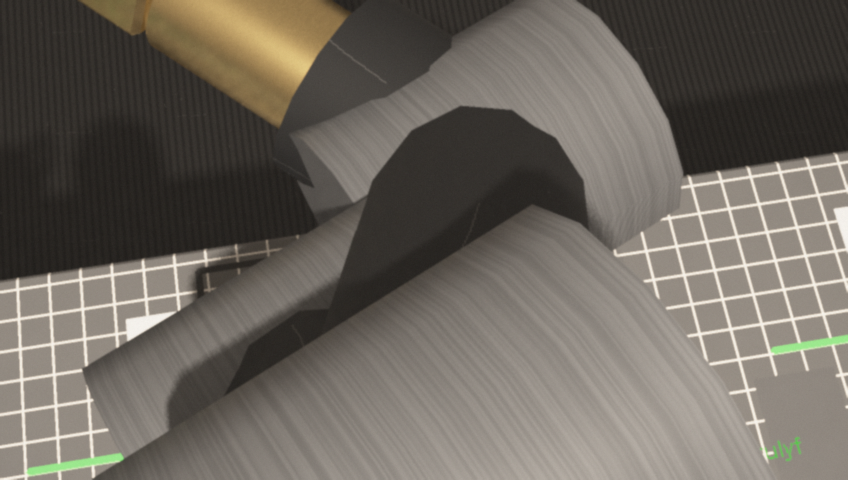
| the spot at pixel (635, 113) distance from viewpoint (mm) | 437 |
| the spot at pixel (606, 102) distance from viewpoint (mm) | 434 |
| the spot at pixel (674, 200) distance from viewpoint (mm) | 465 |
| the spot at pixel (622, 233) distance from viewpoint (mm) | 460 |
